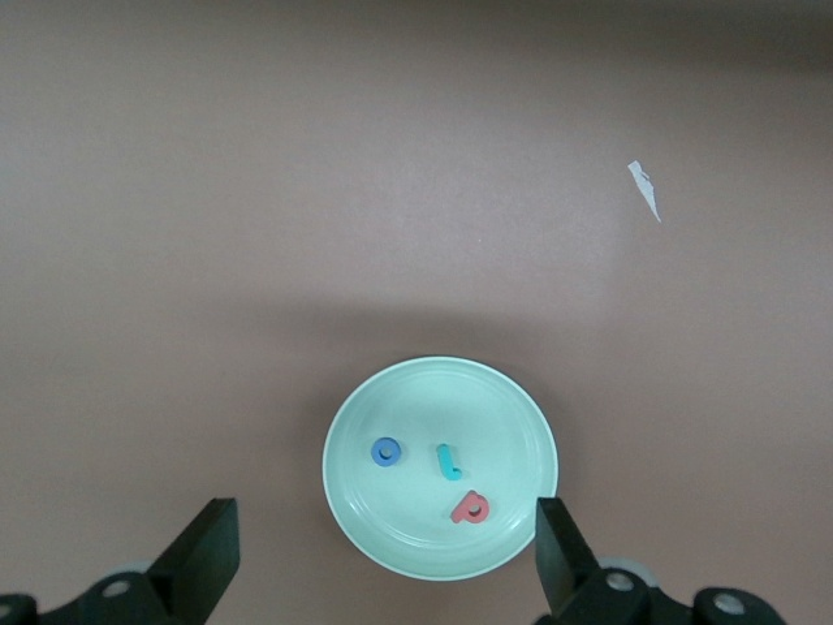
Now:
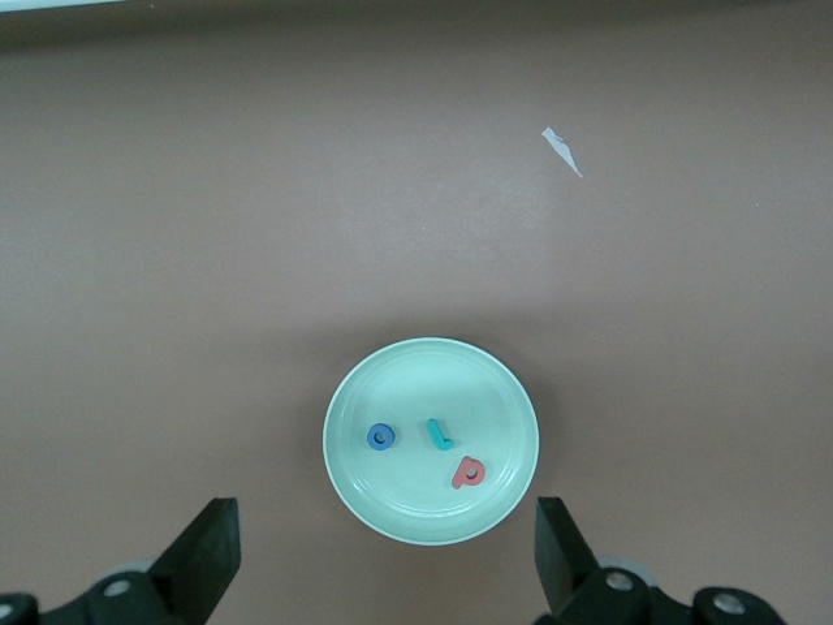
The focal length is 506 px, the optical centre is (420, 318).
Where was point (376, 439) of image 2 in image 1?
[381, 454]
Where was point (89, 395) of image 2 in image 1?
[78, 344]
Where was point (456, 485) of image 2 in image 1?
[455, 518]
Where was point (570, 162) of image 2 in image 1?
[651, 203]
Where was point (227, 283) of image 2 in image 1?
[254, 254]
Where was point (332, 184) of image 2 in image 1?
[391, 171]
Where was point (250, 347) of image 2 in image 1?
[265, 328]
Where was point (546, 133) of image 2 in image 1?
[632, 166]
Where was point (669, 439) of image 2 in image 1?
[689, 514]
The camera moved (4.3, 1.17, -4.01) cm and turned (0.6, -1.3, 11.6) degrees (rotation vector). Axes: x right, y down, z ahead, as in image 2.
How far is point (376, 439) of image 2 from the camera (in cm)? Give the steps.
Same point in image 1: (381, 454)
Lens distortion: small
With the camera's turn undone = (381, 454) rotated by (-0.6, 1.3, -11.6) degrees = (421, 463)
Shift in x = 421 - 376 = 45 px
Pixels from centre = 421 - 420 = 1 px
Depth = (focal length * move right - pixels from centre * move ahead) / shift = (506 * 4.3 - 1 * (-4.01)) / 45 = (2175.8 - (-4.01)) / 45 = 2179.81 / 45 = 48.4 cm
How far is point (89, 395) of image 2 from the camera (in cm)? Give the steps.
Same point in image 1: (78, 344)
Lens distortion: small
With the camera's turn undone = (78, 344) rotated by (-0.6, 1.3, -11.6) degrees = (106, 415)
Shift in y = 415 - 395 = 20 px
Pixels from centre = 415 - 318 = 97 px
Depth = (focal length * move down - pixels from centre * move ahead) / shift = (506 * 1.17 - 97 * (-4.01)) / 20 = (592.02 - (-388.97)) / 20 = 980.99 / 20 = 49.0 cm
